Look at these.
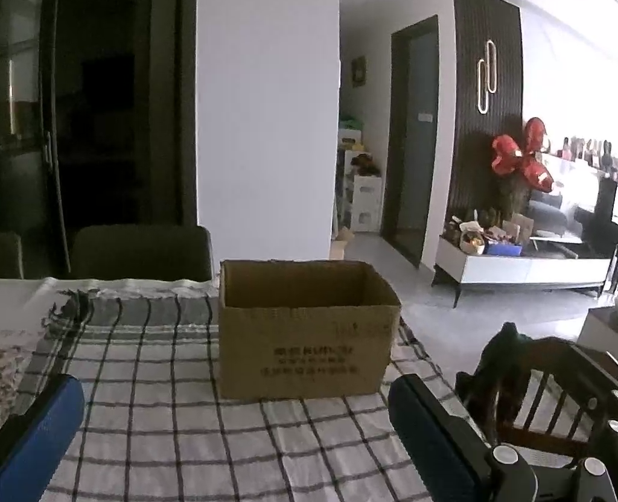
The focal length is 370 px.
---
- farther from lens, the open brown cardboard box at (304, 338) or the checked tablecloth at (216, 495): the open brown cardboard box
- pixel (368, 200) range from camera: 3.8 metres
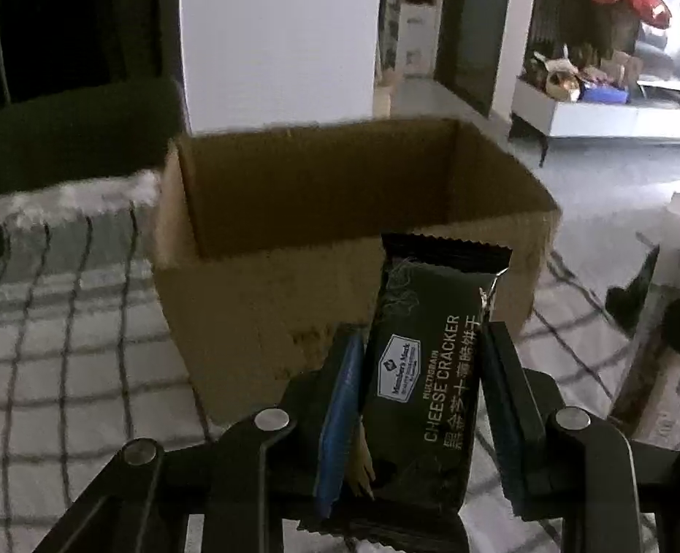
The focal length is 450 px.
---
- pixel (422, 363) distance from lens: 0.1 metres
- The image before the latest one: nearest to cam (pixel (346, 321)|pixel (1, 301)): pixel (346, 321)
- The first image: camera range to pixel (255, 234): 1.6 metres
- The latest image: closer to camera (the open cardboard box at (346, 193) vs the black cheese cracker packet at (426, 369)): the black cheese cracker packet
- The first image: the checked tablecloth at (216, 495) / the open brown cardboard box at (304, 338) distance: 0.2 metres
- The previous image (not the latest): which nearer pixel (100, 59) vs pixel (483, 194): pixel (100, 59)
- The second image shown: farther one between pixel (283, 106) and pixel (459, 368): pixel (283, 106)
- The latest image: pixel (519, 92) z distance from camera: 2.1 metres
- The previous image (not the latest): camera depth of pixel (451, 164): 2.5 metres
